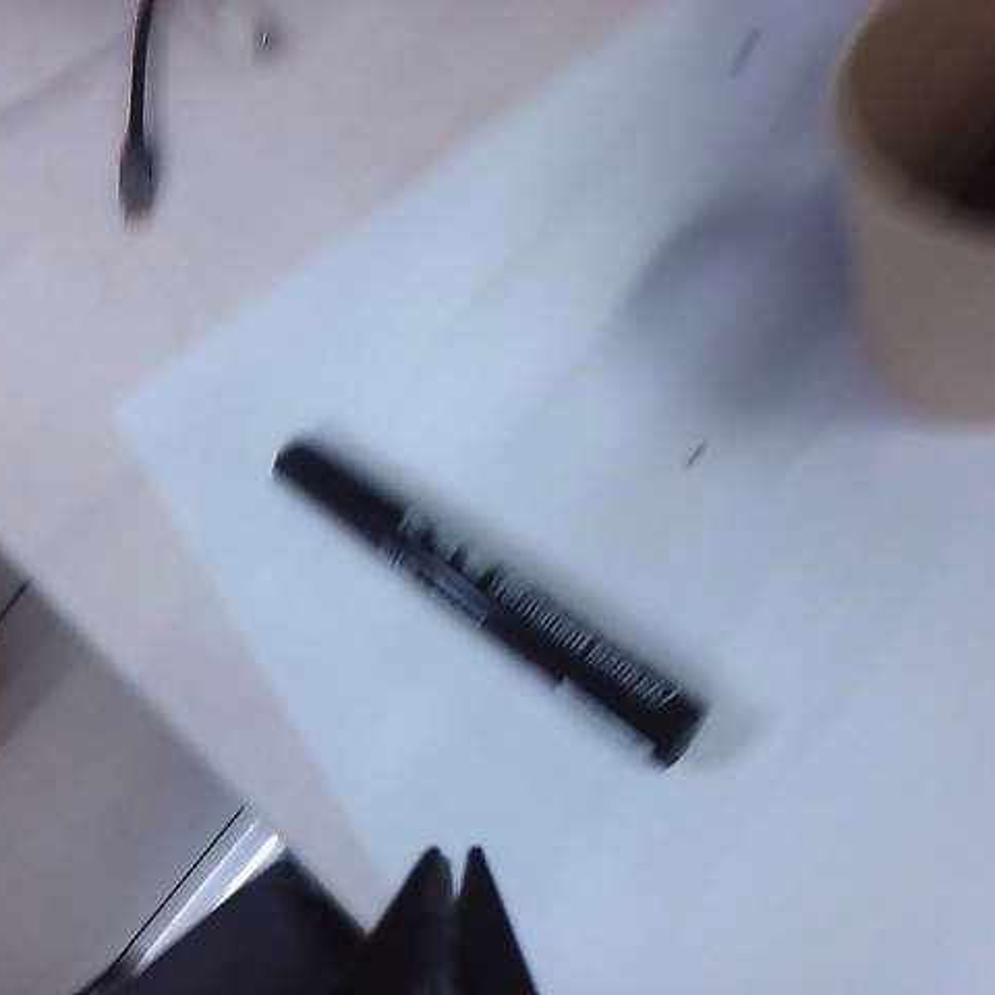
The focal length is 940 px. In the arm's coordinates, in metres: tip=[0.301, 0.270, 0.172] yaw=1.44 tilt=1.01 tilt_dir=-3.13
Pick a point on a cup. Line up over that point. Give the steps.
Cup: pixel (981, 309)
Where the gripper would land: (637, 911)
Gap right in the picture ≈ 0.078 m
Gap up in the picture ≈ 0.106 m
Picture right, in the arm's axes = (cos(yaw), sin(yaw)) = (cos(1.44), sin(1.44)) = (0.130, 0.991)
Picture up, in the arm's axes = (-sin(yaw), cos(yaw)) = (-0.991, 0.130)
Move = gap right · picture right + gap up · picture up = 0.078 · (0.130, 0.991) + 0.106 · (-0.991, 0.130) = (-0.095, 0.091) m
Target = tip + move = (0.301, 0.270) + (-0.095, 0.091) = (0.206, 0.361) m
Distance to move = √((-0.095)² + 0.091²) = 0.132 m
Lined up to begin with (within 0.02 m)? 0.132 ≥ 0.02, so no
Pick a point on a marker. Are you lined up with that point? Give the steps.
Marker: pixel (521, 616)
Where the gripper would land: (637, 911)
Gap right in the picture ≈ -0.026 m
Gap up in the picture ≈ 0.066 m
Picture right, in the arm's axes = (cos(yaw), sin(yaw)) = (cos(1.44), sin(1.44)) = (0.130, 0.991)
Picture up, in the arm's axes = (-sin(yaw), cos(yaw)) = (-0.991, 0.130)
Move = gap right · picture right + gap up · picture up = -0.026 · (0.130, 0.991) + 0.066 · (-0.991, 0.130) = (-0.069, -0.017) m
Target = tip + move = (0.301, 0.270) + (-0.069, -0.017) = (0.232, 0.253) m
Distance to move = √((-0.069)² + (-0.017)²) = 0.071 m
Lined up (within 0.02 m)? 0.071 ≥ 0.02, so no
